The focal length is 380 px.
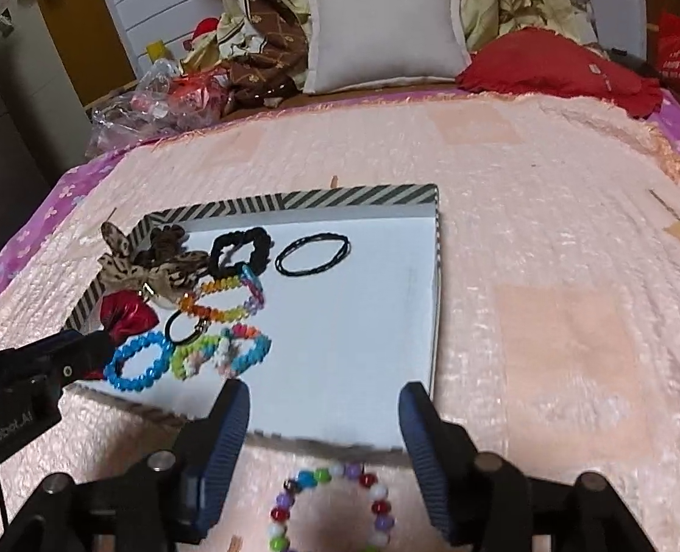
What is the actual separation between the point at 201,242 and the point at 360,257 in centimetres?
18.1

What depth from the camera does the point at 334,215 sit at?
0.35 meters

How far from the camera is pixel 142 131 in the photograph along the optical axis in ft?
2.72

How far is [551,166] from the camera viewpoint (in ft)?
1.19

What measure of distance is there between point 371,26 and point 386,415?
0.90 metres

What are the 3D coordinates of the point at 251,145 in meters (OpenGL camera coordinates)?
(-0.139, 0.211, -0.564)

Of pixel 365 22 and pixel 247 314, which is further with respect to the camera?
pixel 365 22

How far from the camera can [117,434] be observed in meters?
0.23

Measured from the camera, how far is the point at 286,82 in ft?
2.79

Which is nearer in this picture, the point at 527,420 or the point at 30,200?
the point at 527,420

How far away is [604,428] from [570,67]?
586 millimetres

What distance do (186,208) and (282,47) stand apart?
2.246 ft

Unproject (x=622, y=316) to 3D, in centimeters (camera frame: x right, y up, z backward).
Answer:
(20.8, -2.6, -21.5)

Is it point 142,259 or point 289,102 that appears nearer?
point 142,259

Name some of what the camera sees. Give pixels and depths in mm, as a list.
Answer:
- quilted peach bedspread (581, 255): 265 mm

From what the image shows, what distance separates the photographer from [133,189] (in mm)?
577

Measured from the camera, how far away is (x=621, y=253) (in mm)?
255

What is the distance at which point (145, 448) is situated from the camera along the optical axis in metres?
0.22
